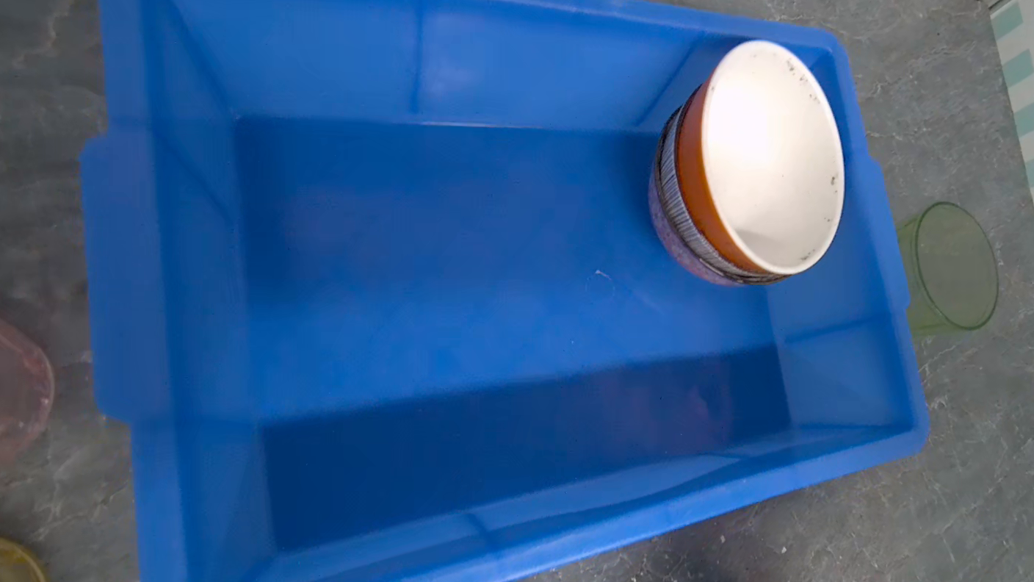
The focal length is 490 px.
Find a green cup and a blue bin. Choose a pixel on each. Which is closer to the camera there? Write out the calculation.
Green cup: at (948, 255), depth ~ 32.6 cm
Blue bin: at (429, 383), depth ~ 27.6 cm
Depths: 27.6 < 32.6
Answer: blue bin
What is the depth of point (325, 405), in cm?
25.6
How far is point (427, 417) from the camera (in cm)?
27.4
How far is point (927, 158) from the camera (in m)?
0.483
